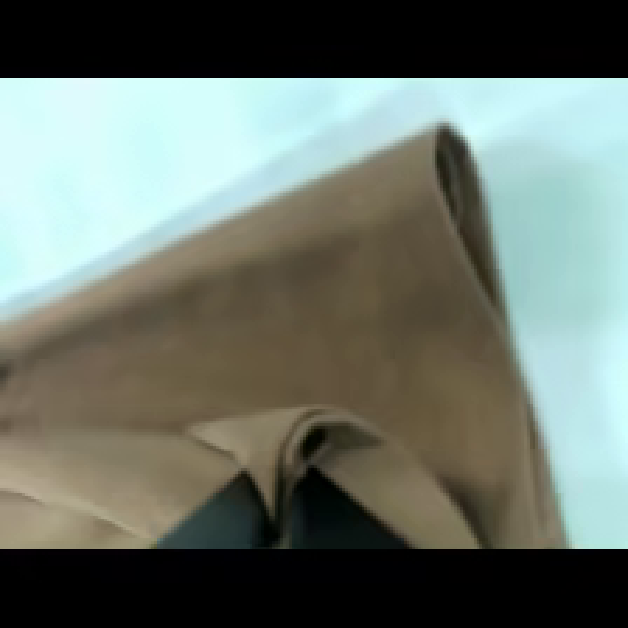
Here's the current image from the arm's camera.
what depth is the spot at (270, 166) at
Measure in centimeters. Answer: 23.1 cm
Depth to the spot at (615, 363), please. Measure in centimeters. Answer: 17.0 cm
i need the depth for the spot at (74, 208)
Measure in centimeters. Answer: 32.6 cm
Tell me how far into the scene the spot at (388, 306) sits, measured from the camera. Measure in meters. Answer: 0.210 m
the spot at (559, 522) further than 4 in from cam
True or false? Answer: true
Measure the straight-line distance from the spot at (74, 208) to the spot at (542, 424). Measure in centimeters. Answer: 24.5 cm
